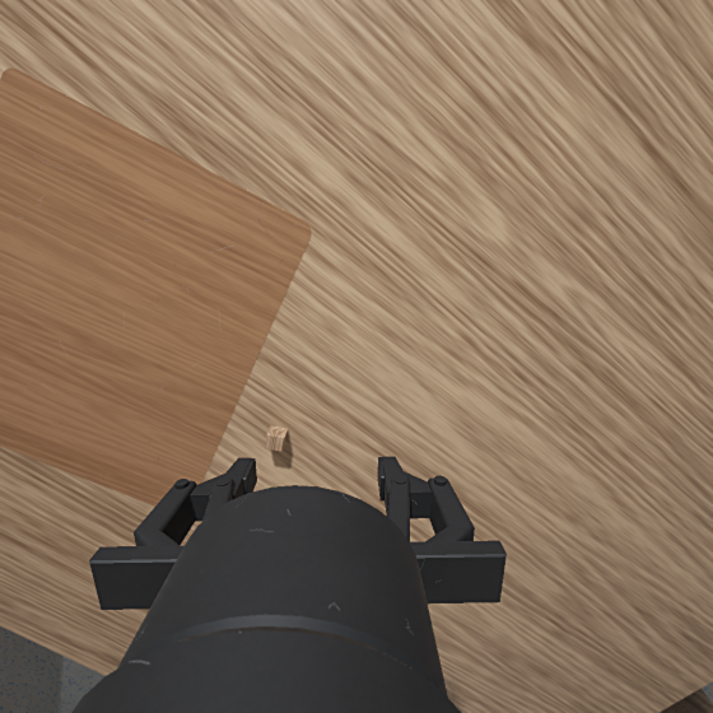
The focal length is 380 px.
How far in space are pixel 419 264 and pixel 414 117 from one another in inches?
4.46

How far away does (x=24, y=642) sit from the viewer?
1541 millimetres

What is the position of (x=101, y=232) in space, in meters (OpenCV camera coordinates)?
(-0.223, -0.108, 0.329)

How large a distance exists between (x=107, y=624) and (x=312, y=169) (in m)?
0.604

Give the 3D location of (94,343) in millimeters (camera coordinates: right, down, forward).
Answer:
(-252, -13, 362)

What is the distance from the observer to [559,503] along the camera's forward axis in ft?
1.363

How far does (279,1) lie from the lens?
0.901 feet

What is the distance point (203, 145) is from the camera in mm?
306

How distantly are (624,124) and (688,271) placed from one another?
14.0cm

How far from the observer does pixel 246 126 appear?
0.988 feet

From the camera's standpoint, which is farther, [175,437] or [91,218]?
[175,437]

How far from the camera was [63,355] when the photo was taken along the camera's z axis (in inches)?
14.45

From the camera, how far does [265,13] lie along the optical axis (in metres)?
0.277

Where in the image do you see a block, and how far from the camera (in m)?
(275, 438), 0.374 m

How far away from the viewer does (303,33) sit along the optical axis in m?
0.281

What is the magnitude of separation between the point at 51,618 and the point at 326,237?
23.46 inches

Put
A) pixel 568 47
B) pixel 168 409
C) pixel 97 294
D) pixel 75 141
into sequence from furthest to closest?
pixel 168 409 > pixel 97 294 > pixel 75 141 > pixel 568 47

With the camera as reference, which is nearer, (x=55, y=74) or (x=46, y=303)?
(x=55, y=74)
